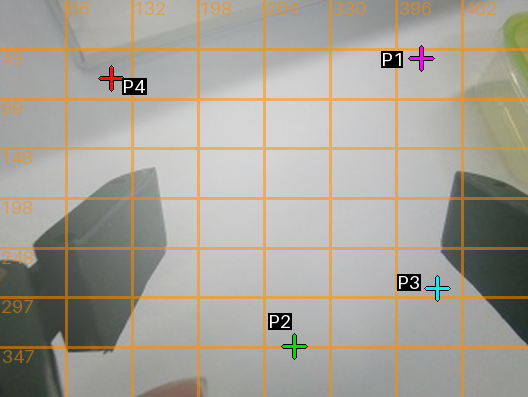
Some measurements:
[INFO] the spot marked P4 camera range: 21.6 centimeters
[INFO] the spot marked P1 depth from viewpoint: 25.4 centimeters
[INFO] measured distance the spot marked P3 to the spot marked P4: 22.3 centimeters
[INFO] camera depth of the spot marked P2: 17.1 centimeters
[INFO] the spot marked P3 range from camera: 19.1 centimeters
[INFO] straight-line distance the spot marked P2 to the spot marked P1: 21.6 centimeters
